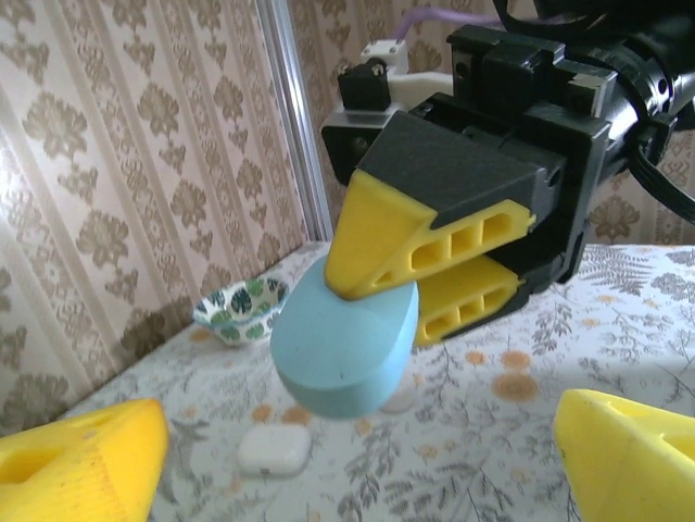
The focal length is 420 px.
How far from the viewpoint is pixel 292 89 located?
0.79 metres

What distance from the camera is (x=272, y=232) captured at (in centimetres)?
79.9

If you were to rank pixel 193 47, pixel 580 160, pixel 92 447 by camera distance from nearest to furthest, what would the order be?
pixel 92 447 < pixel 580 160 < pixel 193 47

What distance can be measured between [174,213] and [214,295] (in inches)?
5.56

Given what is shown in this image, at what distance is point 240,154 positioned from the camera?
72.1cm

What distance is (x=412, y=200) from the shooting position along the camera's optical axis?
0.403 ft

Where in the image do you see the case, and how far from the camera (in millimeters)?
(345, 352), 119 millimeters

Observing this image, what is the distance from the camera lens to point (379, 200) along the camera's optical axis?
0.415ft

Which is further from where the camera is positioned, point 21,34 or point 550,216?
point 21,34

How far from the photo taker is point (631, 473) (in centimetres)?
7.0

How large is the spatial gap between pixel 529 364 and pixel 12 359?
0.53 m

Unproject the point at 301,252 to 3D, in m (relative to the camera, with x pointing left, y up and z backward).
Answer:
(0.096, 0.017, -0.817)

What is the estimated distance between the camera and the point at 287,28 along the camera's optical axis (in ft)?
2.48

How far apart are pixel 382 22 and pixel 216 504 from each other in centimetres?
70.2

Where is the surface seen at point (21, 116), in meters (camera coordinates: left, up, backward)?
(0.347, 0.152, -0.440)

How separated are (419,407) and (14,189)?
18.31 inches

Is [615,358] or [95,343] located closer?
[615,358]

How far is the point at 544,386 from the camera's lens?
0.38 metres
